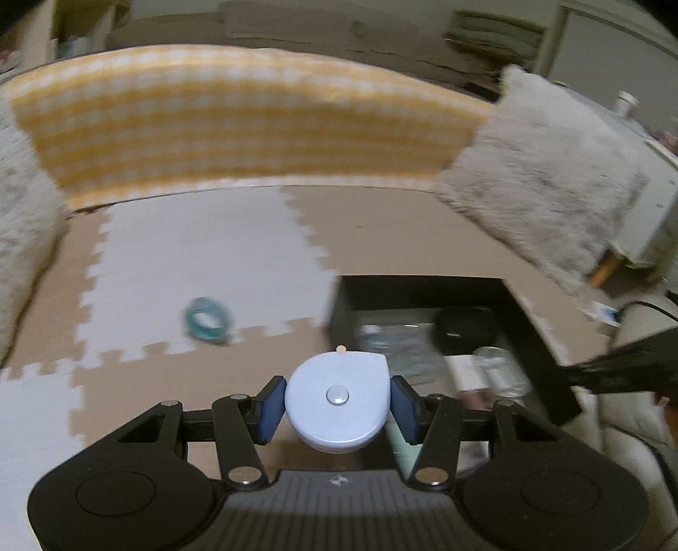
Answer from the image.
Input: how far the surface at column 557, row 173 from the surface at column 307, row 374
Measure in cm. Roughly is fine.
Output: About 56 centimeters apart.
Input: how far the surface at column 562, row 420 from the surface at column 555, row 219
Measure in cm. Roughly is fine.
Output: About 38 centimeters apart.
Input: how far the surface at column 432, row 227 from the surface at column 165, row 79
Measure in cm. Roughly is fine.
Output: About 47 centimeters apart.
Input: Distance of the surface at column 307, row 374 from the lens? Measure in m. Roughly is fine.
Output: 0.14 meters, roughly.
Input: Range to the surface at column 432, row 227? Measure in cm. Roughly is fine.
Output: That's 51 centimeters.
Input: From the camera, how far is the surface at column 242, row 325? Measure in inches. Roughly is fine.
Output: 11 inches or so.
